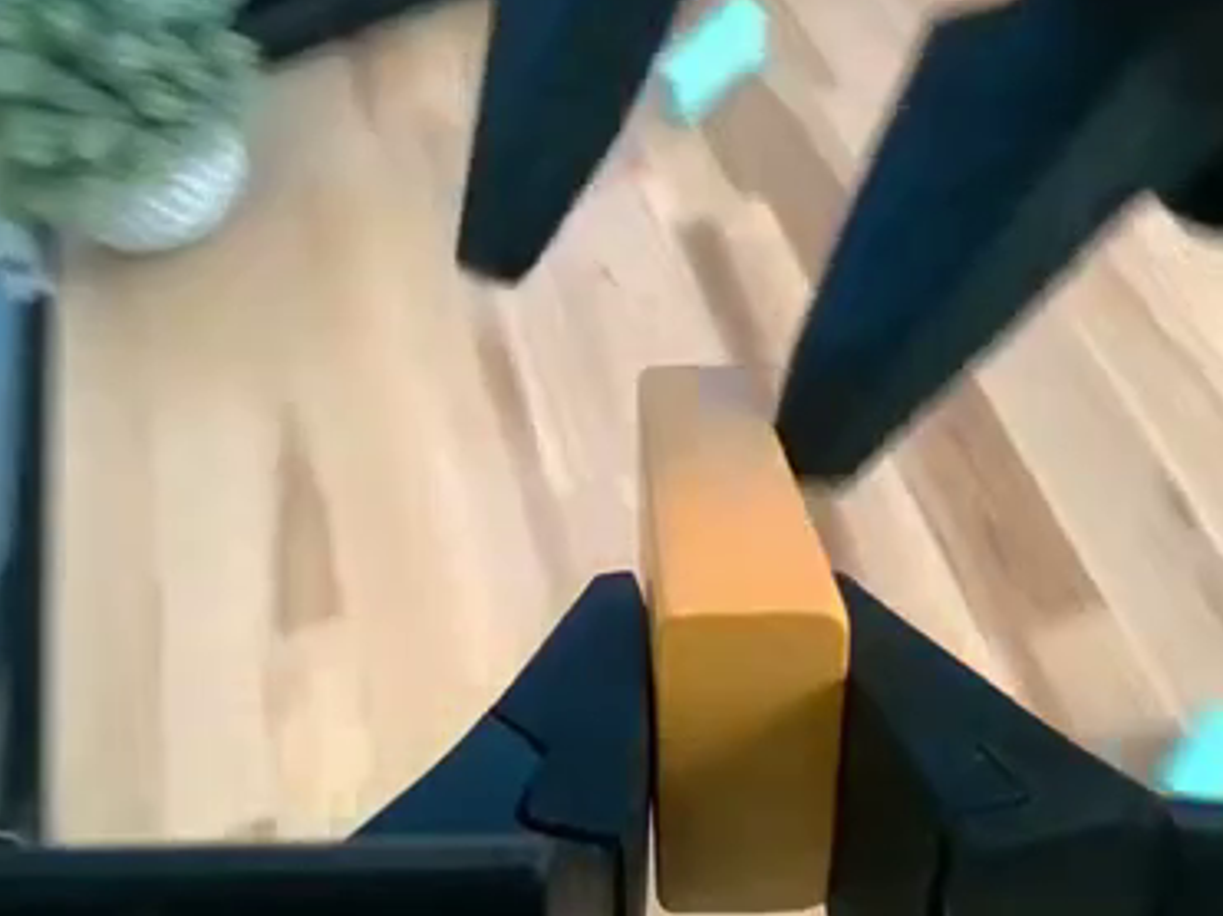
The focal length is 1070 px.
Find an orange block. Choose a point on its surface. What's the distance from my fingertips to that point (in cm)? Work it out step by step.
Where the fingertips would meet: at (715, 622), depth ≈ 10.9 cm
Orange block: at (749, 627), depth ≈ 8.1 cm
Forward = object depth - fingertip depth = 8.1 - 10.9 = -2.8 cm
Right of the fingertips ≈ 0.0 cm
Down from the fingertips ≈ -0.4 cm
Distance = sqrt(forward^2 + right^2 + down^2) = sqrt((-2.8)^2 + 0.0^2 + (-0.4)^2) = 2.8 cm
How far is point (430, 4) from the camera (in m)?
0.62
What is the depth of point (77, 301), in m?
0.56
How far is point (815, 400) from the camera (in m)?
0.12
